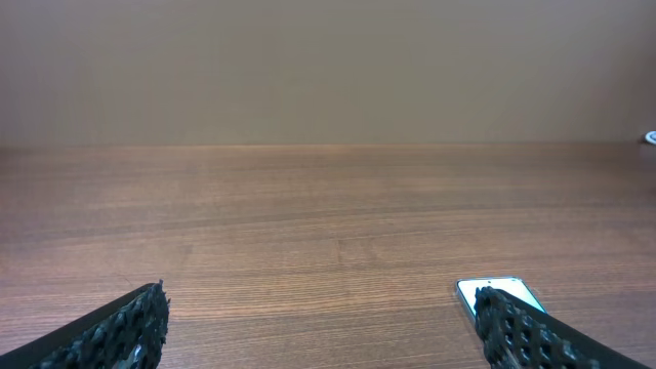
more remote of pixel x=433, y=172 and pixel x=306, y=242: pixel x=433, y=172
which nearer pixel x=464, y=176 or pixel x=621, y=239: pixel x=621, y=239
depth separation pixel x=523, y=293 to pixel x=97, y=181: 6.6 inches
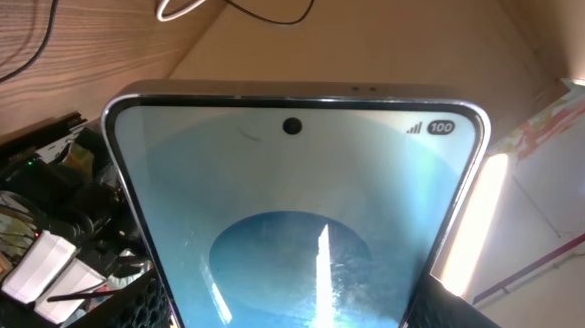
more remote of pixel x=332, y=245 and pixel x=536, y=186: pixel x=536, y=186
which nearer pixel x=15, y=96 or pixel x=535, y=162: pixel x=15, y=96
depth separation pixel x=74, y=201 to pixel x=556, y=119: 76.5 inches
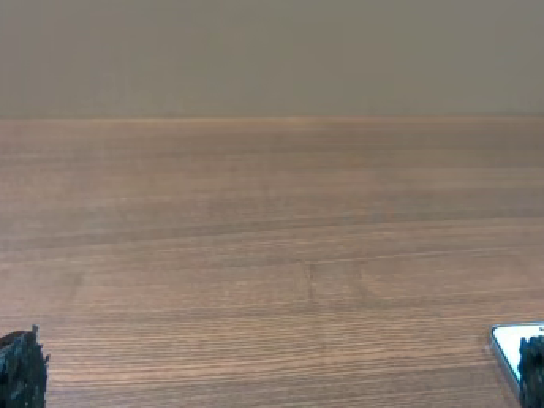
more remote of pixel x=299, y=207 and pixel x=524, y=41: pixel x=524, y=41
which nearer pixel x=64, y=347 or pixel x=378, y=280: pixel x=64, y=347
